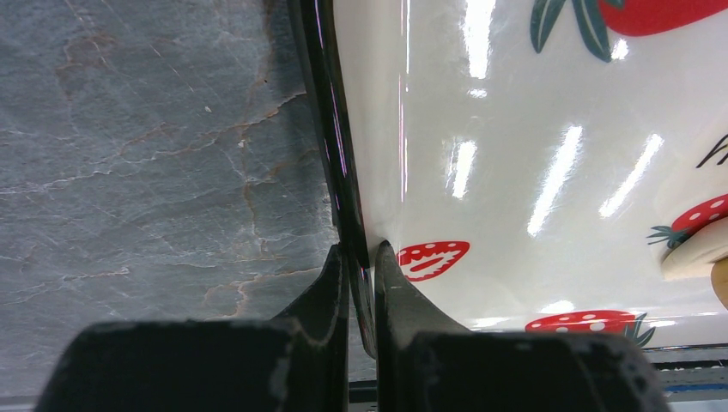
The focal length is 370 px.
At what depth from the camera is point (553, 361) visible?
0.108 feet

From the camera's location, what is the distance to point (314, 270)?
176 mm

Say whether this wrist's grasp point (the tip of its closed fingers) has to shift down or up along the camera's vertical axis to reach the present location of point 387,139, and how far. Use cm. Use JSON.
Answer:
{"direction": "up", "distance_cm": 3.9}

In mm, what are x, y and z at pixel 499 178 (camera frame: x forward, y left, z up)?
(129, -45, 10)

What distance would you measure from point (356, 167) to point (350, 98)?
0.03 metres

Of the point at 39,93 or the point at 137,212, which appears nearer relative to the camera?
the point at 39,93

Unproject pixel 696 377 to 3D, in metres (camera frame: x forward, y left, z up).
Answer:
(0.343, -0.303, -0.157)

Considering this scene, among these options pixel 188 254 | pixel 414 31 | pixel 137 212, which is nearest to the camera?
pixel 414 31

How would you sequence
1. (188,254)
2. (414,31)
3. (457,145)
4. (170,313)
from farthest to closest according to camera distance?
(170,313) > (188,254) > (457,145) > (414,31)

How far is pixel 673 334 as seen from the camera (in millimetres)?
251

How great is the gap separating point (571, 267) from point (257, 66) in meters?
0.16

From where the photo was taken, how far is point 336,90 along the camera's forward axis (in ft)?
0.33

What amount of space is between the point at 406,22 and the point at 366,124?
0.03m

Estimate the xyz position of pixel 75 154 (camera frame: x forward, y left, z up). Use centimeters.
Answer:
(11.7, 9.3, 1.7)

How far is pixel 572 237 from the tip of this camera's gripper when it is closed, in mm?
89

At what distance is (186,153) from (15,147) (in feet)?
0.17

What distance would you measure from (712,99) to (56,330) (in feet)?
1.05

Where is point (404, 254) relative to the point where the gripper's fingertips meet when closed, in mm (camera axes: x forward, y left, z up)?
(12, -17, -2)

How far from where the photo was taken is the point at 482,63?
9.6cm

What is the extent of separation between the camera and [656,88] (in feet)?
0.34

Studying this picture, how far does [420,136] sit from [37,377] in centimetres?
34.4

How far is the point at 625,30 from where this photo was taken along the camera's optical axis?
0.09 metres

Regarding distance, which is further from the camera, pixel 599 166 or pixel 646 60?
pixel 599 166

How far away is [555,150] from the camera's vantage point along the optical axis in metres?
0.12

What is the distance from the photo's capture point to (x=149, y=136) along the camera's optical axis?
4.44 inches

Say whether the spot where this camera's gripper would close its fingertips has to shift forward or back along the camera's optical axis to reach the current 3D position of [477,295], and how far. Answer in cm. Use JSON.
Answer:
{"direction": "forward", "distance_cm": 4.7}
